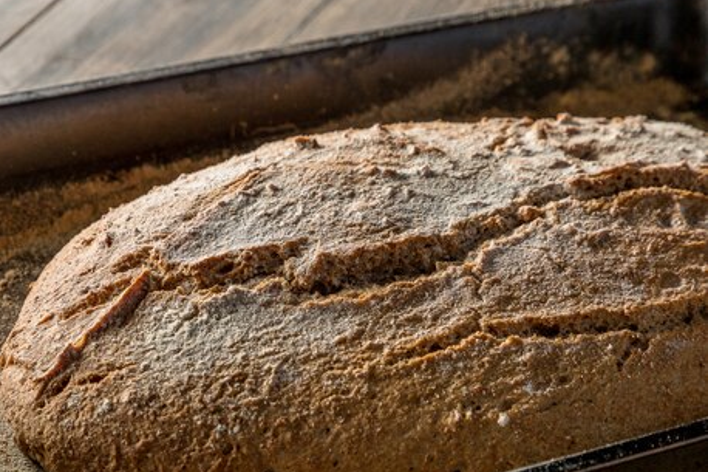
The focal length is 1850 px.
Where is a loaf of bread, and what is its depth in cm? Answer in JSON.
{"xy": [370, 314], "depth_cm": 59.6}
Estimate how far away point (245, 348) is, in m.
0.59
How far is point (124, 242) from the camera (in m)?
0.63
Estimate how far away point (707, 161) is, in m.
0.65
